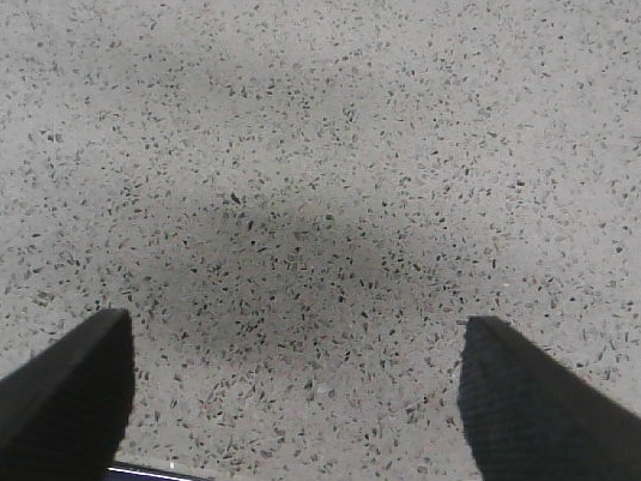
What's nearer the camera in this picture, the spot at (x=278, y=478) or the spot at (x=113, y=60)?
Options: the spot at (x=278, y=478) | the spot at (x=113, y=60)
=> the spot at (x=278, y=478)
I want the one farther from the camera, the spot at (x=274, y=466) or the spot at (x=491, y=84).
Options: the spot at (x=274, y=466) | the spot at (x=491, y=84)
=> the spot at (x=491, y=84)
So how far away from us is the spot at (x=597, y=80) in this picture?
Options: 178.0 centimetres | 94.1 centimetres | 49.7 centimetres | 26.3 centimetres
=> 26.3 centimetres
